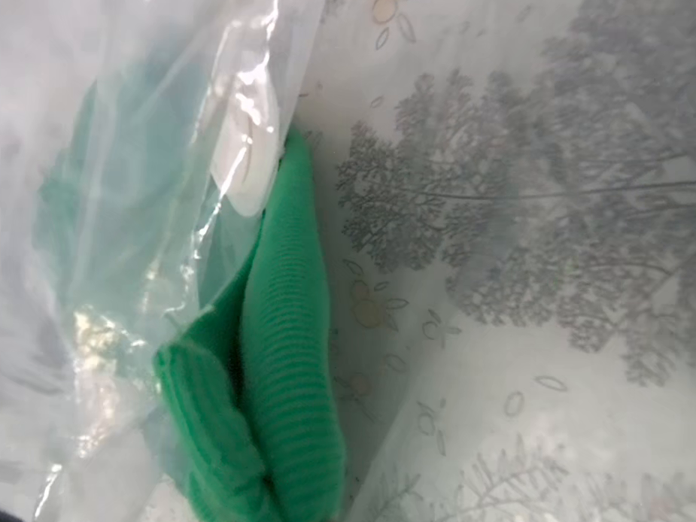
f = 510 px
How far off is pixel column 589, row 294 from whoever took this picture? No need to be exact.
That's 14 cm.
Depth to pixel column 487, row 476, please. No need to be exact.
About 16 cm from the camera.
Tell me how far into the scene pixel column 490, row 164 sits, measured from the camera. No need to be exact.
It's about 15 cm away.
For this image, determine the depth of pixel column 515, row 42. No need to be exact.
The depth is 14 cm.
Where along the depth axis is pixel column 503, row 238, counting from the camera? No need to be exact.
15 cm, roughly.
depth from camera for pixel column 360, row 201
No need to be exact.
Somewhere near 18 cm.
